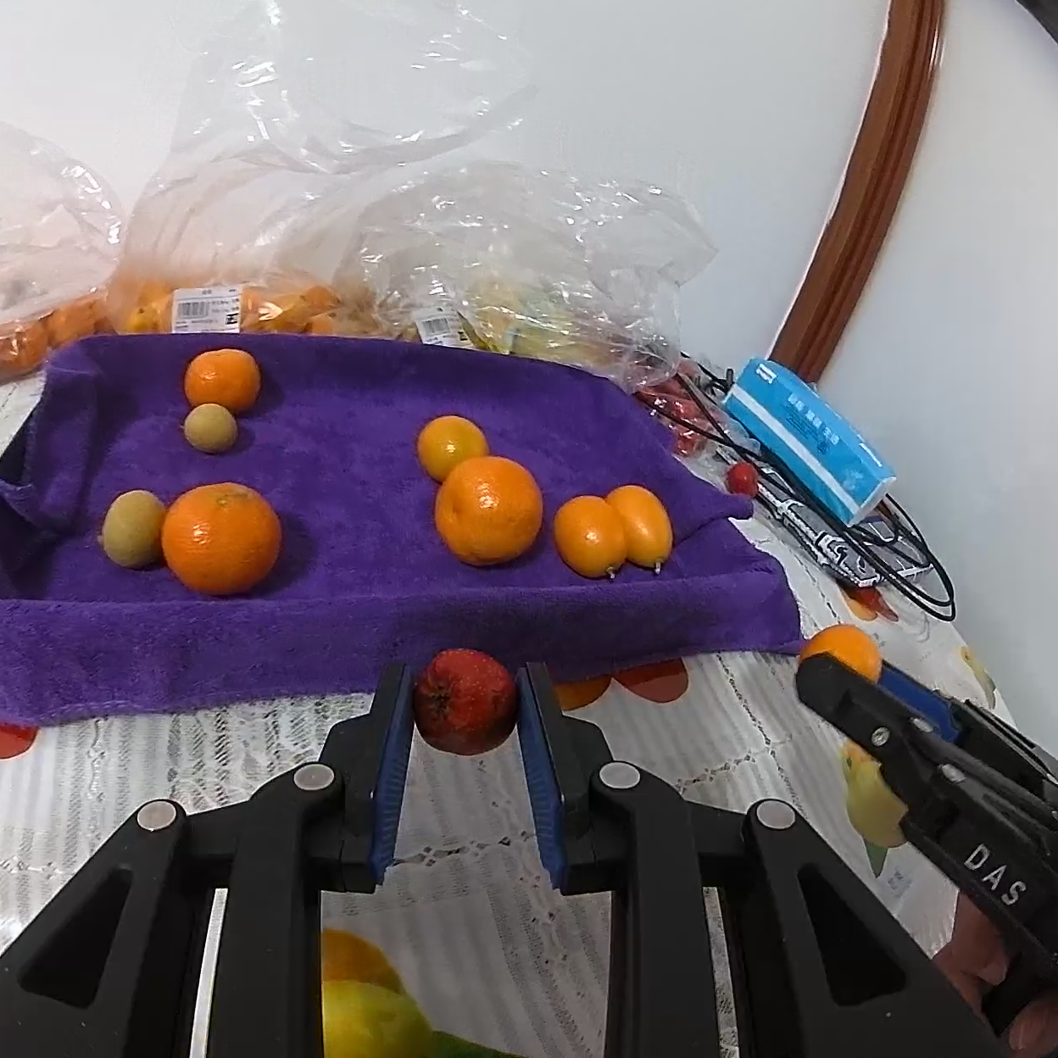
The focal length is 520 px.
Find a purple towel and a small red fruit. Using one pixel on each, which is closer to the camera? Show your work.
Purple towel: pixel (345, 626), depth ≈ 14.0 cm
Small red fruit: pixel (464, 701), depth ≈ 10.7 cm
Depths: 10.7 < 14.0
Closer: small red fruit
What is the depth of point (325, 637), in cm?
14.2
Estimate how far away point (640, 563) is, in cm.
23.0
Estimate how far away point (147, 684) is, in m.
0.125
